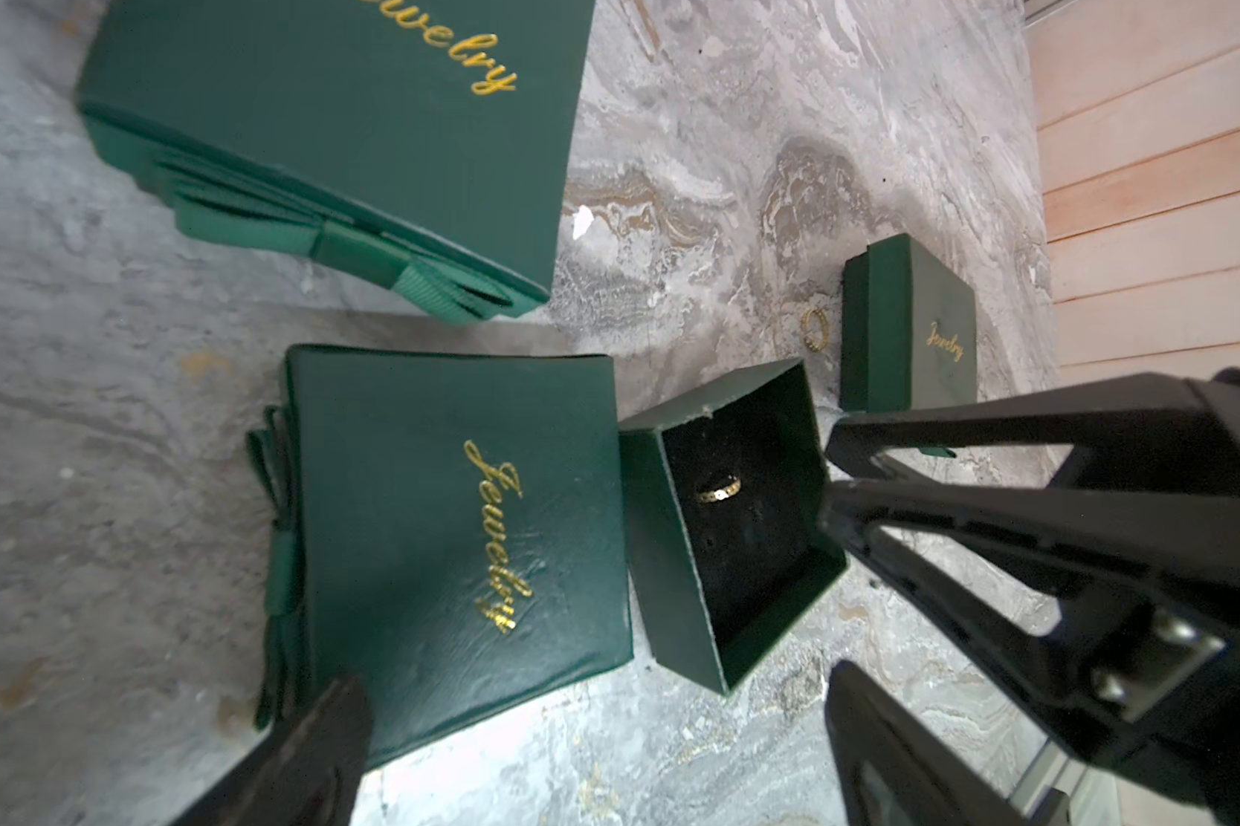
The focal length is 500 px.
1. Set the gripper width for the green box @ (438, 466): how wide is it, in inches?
around 3.3 inches
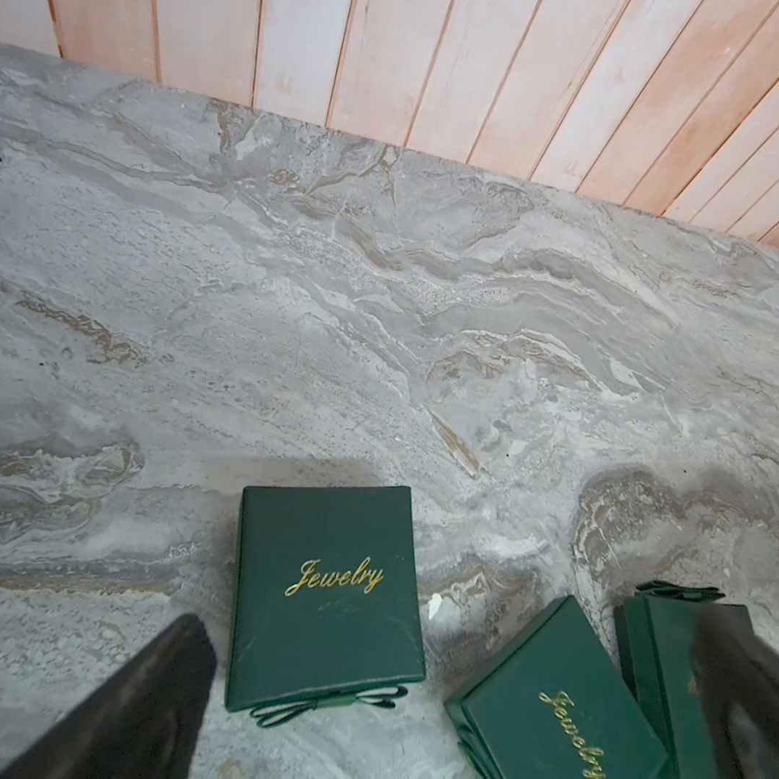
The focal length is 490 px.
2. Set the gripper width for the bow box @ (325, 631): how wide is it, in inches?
around 3.2 inches
